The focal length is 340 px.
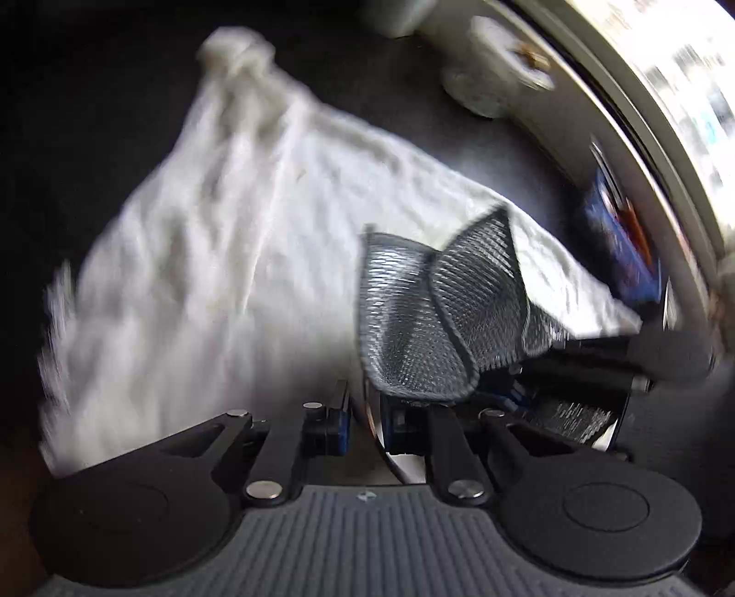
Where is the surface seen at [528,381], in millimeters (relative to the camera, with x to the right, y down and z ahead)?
(75, 35, 143)

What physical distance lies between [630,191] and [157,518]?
0.508 m

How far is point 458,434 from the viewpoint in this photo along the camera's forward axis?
8.1cm

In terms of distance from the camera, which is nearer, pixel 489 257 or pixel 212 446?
pixel 212 446

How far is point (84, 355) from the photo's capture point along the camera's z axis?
0.388 ft

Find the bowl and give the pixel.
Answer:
[411,468]

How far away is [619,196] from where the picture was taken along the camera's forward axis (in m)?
0.321

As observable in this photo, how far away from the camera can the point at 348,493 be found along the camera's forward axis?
6.1 cm

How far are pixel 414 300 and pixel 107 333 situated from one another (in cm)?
13.8

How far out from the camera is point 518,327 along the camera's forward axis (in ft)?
0.482

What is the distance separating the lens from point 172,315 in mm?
141

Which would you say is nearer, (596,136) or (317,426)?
(317,426)

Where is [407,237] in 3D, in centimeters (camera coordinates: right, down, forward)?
(2.7, -4.4, 22.0)

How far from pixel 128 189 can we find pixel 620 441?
256mm

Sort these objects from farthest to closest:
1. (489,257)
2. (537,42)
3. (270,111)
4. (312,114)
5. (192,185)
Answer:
(537,42)
(312,114)
(270,111)
(192,185)
(489,257)

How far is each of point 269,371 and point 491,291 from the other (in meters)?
0.108

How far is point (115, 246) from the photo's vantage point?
134 millimetres

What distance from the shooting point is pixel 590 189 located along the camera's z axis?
312 millimetres
